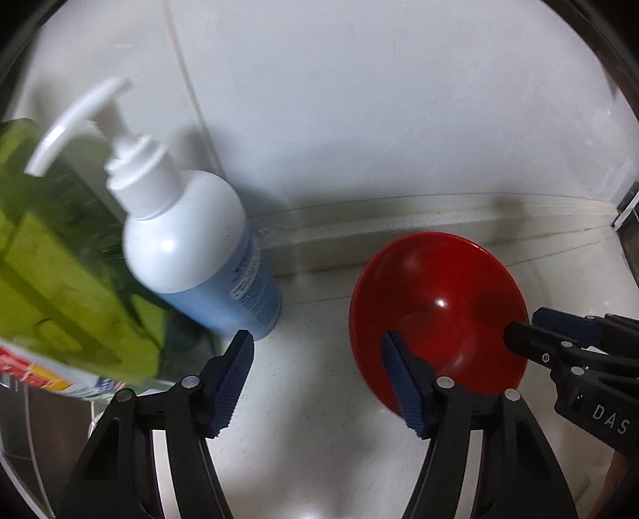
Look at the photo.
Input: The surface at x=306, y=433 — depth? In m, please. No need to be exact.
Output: Around 0.14 metres.
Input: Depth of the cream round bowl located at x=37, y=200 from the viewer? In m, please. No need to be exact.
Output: This image doesn't seem to have a cream round bowl in it.
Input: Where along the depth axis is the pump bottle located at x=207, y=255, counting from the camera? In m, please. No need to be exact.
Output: It's 0.08 metres away.
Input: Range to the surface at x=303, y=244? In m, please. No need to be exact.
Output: Depth: 0.18 metres.
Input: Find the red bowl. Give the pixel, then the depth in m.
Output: x=438, y=307, 0.16 metres
